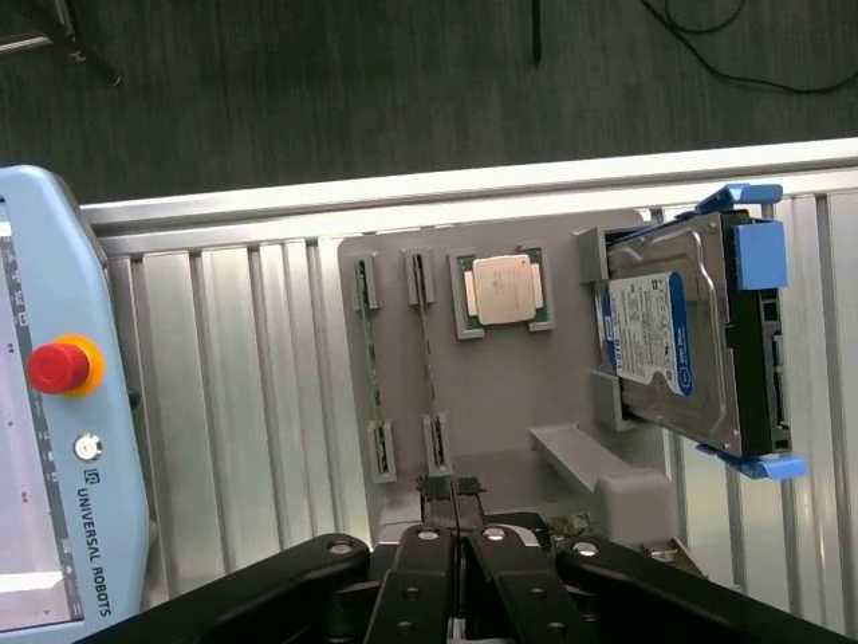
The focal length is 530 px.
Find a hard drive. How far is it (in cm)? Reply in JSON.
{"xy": [670, 341], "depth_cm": 25.6}
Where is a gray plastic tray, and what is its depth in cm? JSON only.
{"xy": [530, 388], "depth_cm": 35.8}
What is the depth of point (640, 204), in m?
0.366
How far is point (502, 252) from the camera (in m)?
0.356
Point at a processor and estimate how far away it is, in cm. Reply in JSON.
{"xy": [503, 289], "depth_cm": 34.2}
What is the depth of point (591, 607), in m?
0.097
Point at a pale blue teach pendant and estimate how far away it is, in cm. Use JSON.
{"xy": [54, 269], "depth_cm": 31.1}
